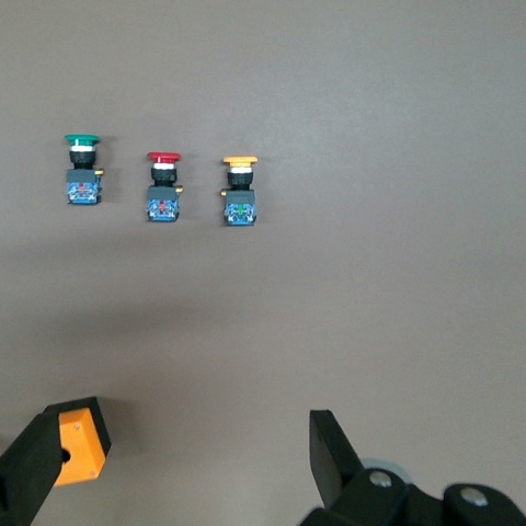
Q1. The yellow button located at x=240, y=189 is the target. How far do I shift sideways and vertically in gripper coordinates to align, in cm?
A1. Right by 4.5 centimetres / up by 10.8 centimetres.

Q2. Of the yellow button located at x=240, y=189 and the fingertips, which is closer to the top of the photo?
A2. The yellow button located at x=240, y=189.

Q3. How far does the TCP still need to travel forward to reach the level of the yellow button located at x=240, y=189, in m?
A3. 0.333 metres.

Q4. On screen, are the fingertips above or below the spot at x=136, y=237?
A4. Below.

